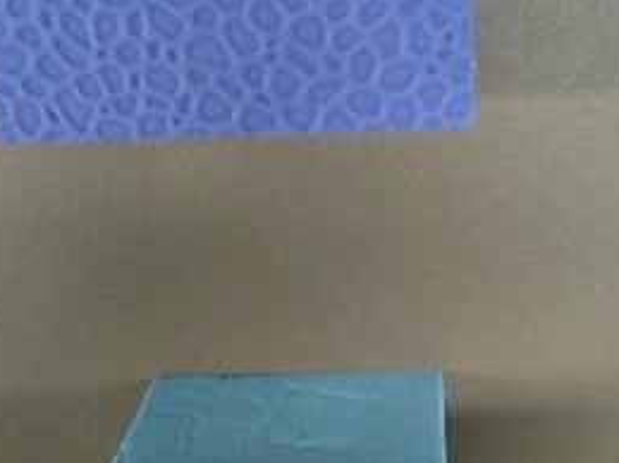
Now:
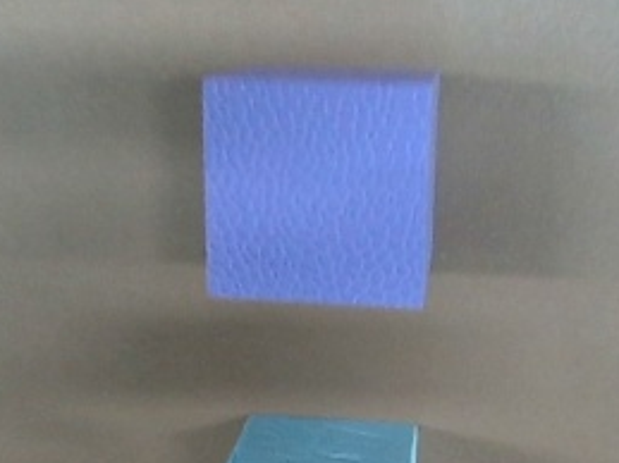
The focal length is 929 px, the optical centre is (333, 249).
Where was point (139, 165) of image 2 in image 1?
out of view
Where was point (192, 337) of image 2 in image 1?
[36, 259]
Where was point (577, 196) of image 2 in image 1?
out of view
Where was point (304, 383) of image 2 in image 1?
[240, 322]
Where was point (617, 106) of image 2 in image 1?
out of view
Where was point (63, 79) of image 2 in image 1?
out of view
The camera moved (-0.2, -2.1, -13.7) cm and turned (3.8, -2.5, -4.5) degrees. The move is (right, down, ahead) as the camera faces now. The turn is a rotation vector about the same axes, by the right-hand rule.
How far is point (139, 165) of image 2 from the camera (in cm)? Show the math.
Same point in image 1: out of view, so can't triangulate
Depth: about 30.9 cm
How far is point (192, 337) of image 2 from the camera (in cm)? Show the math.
Same point in image 1: (36, 259)
Lens distortion: small
With the camera's turn undone = (36, 259) rotated by (-3.8, 2.5, 4.5) degrees = (77, 299)
Parallax in x = 77 - 192 = -115 px
Pixels from centre = 77 - 333 = -256 px
Depth = (focal length * move right - pixels from centre * move ahead) / parallax = (929 * (-0.2) - (-256) * (-13.7)) / (-115) = (-185.8 - 3507.2) / (-115) = -3693 / (-115) = 32.1 cm
